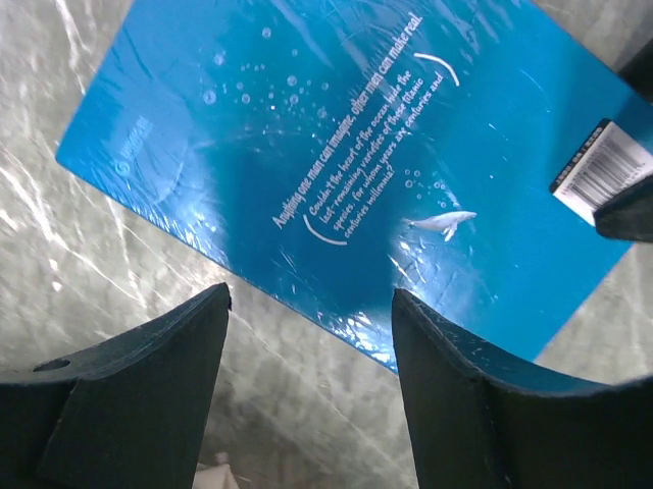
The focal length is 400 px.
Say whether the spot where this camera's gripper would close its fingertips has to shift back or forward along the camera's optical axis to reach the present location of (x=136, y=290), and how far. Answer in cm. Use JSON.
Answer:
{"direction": "forward", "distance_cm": 4.0}

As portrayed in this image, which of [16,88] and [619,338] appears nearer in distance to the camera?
[16,88]

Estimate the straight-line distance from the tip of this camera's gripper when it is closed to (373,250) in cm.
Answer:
3.3

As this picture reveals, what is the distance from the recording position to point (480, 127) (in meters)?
0.153

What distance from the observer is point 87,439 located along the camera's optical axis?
62mm

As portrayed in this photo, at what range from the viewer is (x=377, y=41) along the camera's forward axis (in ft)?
0.475

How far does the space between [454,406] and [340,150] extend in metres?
0.104

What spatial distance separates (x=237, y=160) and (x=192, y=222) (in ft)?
0.100

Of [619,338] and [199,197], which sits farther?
[619,338]

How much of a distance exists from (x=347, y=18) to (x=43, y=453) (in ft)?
0.490

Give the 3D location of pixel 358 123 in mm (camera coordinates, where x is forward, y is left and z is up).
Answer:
(151, -13, 47)

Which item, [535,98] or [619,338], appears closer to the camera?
[535,98]

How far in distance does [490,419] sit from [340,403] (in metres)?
0.161

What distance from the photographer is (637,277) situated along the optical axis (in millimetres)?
201

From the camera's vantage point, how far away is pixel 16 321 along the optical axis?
0.190m

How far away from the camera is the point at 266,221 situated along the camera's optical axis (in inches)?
6.24

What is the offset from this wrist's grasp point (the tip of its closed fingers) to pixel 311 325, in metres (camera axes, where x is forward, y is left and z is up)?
(0.049, 0.001, -0.021)

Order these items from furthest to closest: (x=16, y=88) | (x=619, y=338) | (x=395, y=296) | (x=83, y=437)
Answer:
(x=619, y=338), (x=16, y=88), (x=395, y=296), (x=83, y=437)

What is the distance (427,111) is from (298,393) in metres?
0.149

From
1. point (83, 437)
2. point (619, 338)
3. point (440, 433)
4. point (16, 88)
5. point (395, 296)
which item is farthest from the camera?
point (619, 338)

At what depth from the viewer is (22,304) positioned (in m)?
0.188

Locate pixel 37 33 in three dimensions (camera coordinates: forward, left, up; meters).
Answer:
(0.162, 0.118, 0.088)

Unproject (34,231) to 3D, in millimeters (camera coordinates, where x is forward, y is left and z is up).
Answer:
(181, 133, 7)

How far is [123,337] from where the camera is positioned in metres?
0.092

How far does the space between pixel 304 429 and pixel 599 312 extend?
16.6 centimetres

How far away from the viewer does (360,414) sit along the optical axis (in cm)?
21.1

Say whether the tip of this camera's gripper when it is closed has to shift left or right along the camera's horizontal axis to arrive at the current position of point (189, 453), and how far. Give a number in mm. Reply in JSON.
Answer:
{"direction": "left", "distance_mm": 31}
